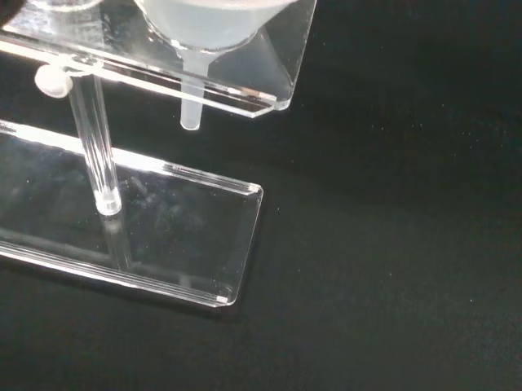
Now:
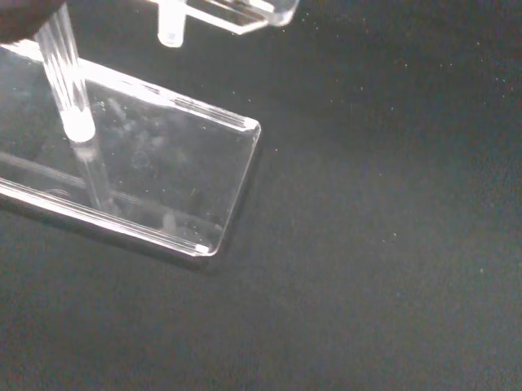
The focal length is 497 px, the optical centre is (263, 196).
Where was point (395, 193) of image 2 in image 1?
[386, 238]
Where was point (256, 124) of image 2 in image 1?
[259, 188]
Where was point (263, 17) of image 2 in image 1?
[269, 105]
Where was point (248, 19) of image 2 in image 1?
[258, 107]
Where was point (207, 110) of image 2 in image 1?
[215, 179]
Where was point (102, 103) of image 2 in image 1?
[126, 181]
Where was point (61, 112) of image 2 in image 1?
[95, 191]
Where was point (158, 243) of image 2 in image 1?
[182, 297]
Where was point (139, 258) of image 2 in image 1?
[167, 312]
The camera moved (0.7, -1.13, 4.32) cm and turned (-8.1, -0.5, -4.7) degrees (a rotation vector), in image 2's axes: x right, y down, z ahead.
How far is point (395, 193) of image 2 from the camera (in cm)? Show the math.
Same point in image 1: (386, 238)
Lens distortion: small
With the camera's turn undone = (386, 238) rotated by (8.1, 0.5, 4.7) degrees = (389, 178)
Shift in y = 178 − 193 = -15 px
Pixels from centre = 178 − 196 = -18 px
Depth = (focal length × move down − pixels from centre × move ahead) / shift = (497 × (-1.13) − (-18) × 4.32) / (-15) = (-561.61 − (-77.76)) / (-15) = -483.85 / (-15) = 32.3 cm
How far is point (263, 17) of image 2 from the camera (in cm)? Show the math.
Same point in image 1: (269, 105)
Lens distortion: small
With the camera's turn undone = (269, 105) rotated by (8.1, 0.5, 4.7) degrees = (284, 31)
Shift in x = 284 − 263 = 21 px
Pixels from centre = 284 − 263 = 21 px
Depth = (focal length × move right − pixels from centre × move ahead) / shift = (497 × 0.7 − 21 × 4.32) / 21 = (347.9 − 90.72) / 21 = 257.18 / 21 = 12.2 cm
